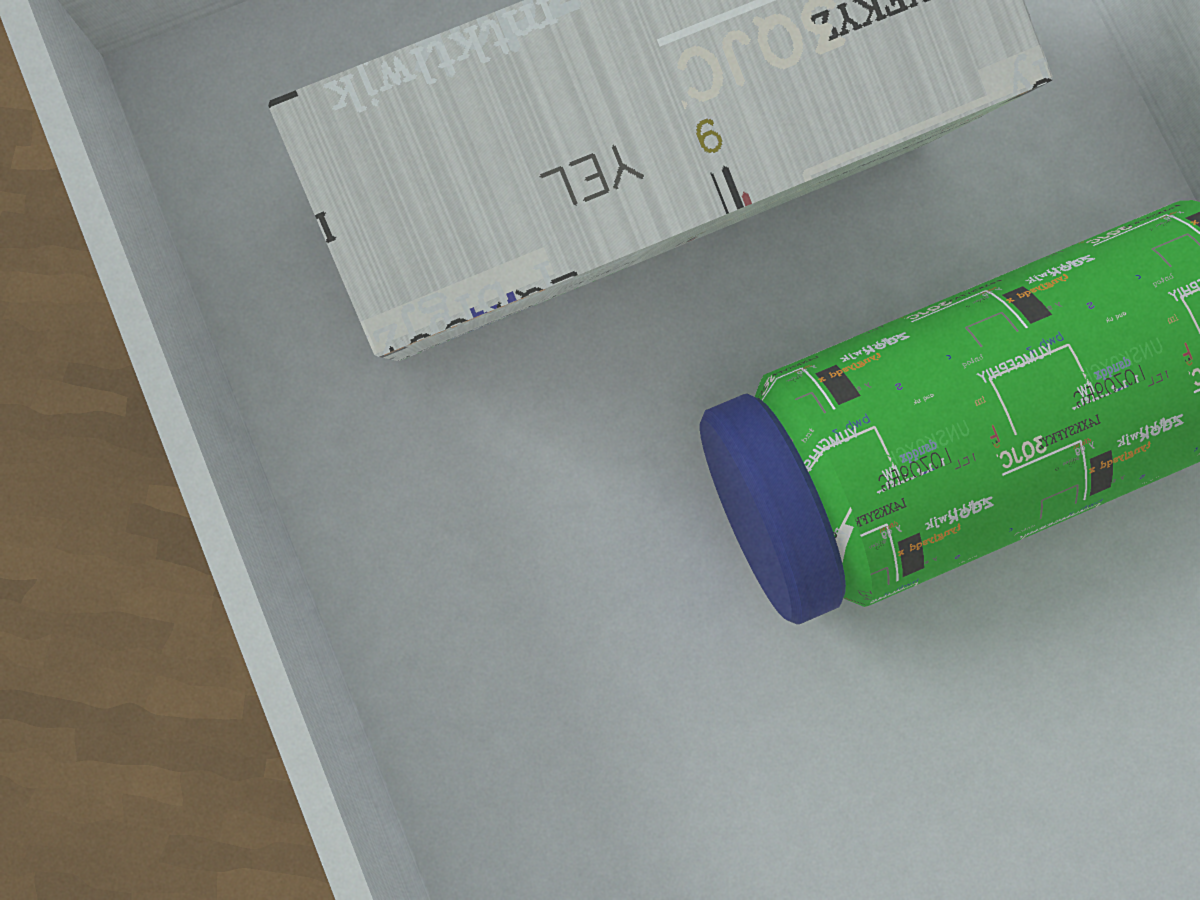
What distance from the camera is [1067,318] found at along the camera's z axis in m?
0.334

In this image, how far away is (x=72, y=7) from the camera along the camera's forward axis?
1.256ft

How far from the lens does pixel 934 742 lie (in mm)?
379

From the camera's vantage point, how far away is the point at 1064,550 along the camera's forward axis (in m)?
0.388

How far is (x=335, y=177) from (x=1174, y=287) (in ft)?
0.668

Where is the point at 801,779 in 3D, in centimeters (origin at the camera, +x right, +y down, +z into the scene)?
(5.6, 9.2, 37.7)

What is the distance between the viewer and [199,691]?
1.258ft

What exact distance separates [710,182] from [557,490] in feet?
0.371

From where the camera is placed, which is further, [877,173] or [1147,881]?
[877,173]

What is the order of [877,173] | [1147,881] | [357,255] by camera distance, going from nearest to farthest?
[357,255] < [1147,881] < [877,173]

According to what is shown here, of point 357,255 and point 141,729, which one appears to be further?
point 141,729

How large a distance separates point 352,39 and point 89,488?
0.509 feet

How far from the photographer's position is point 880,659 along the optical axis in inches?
15.07

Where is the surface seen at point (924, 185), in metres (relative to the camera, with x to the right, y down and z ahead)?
(0.097, -0.079, 0.406)

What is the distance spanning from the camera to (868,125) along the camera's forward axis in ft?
1.036

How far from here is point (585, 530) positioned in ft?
1.274

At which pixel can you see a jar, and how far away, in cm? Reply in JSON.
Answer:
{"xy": [968, 420], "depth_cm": 32.7}

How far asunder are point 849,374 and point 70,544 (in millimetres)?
225
